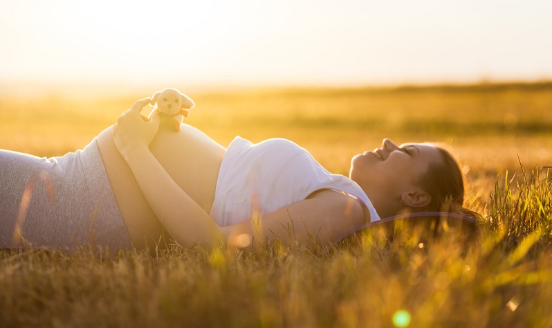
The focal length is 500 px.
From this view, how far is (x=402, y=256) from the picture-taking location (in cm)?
203

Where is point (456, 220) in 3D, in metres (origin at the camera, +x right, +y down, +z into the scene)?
(0.91, 0.28, 2.51)

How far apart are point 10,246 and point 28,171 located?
391 mm

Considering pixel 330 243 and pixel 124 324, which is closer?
pixel 124 324

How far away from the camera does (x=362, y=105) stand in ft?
93.1

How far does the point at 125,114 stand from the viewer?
2740mm

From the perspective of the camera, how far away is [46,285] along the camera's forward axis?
1.82 meters

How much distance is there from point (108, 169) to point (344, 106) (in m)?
26.2

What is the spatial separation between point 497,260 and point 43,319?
1596 mm

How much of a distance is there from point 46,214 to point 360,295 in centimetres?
176

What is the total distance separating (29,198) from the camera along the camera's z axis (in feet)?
8.38

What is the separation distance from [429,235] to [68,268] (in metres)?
1.66

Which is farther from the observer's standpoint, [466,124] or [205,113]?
[205,113]

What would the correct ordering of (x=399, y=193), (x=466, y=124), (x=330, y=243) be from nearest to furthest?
(x=330, y=243) → (x=399, y=193) → (x=466, y=124)

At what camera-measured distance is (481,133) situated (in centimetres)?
1841

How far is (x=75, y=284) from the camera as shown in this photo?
1805mm

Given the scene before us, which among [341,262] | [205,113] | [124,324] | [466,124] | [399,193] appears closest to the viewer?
[124,324]

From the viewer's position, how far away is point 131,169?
2.66 meters

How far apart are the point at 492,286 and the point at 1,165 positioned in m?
2.38

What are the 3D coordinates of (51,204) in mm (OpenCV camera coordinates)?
(-1161, 209, 2574)

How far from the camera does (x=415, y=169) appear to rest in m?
3.02

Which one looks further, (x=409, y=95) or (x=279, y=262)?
(x=409, y=95)

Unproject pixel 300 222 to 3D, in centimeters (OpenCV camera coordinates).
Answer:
(12, 29, 246)
